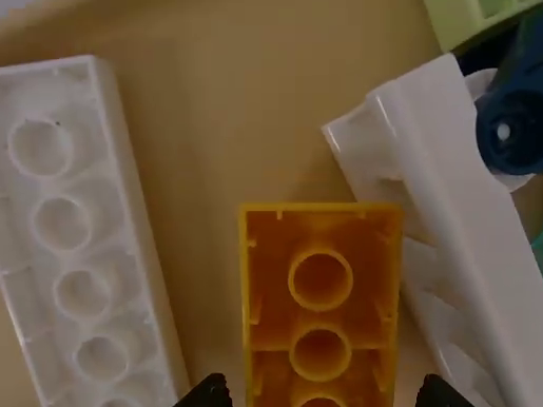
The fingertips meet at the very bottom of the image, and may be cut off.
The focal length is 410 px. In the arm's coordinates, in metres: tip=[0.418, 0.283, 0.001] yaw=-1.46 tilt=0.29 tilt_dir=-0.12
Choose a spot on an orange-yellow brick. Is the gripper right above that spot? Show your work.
Orange-yellow brick: at (321, 355)
Spot straight below the gripper: (323, 398)
Error right in the picture ≈ -0.001 m
Error up in the picture ≈ 0.013 m
Picture right, in the arm's axes = (cos(yaw), sin(yaw)) = (cos(-1.46), sin(-1.46)) = (0.111, -0.994)
Picture up, in the arm's axes = (-sin(yaw), cos(yaw)) = (0.994, 0.111)
Move = error right × picture right + error up × picture up = -0.001 × (0.111, -0.994) + 0.013 × (0.994, 0.111) = (0.013, 0.002) m
New position = tip + move = (0.418, 0.283) + (0.013, 0.002) = (0.431, 0.285) m
Length of the move = √(0.013² + 0.002²) = 0.013 m
Lined up (within 0.02 m)? 0.013 < 0.02, so yes
